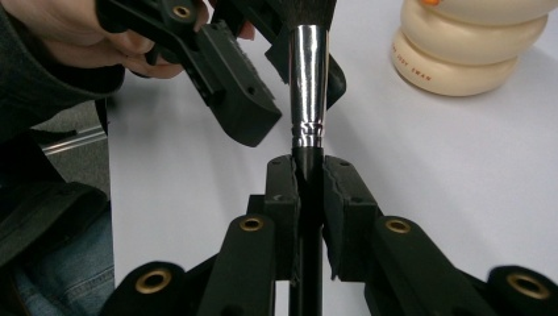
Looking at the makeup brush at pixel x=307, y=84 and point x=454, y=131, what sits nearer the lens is the makeup brush at pixel x=307, y=84.
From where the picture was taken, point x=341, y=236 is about 69 mm away.
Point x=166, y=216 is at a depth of 210 mm.
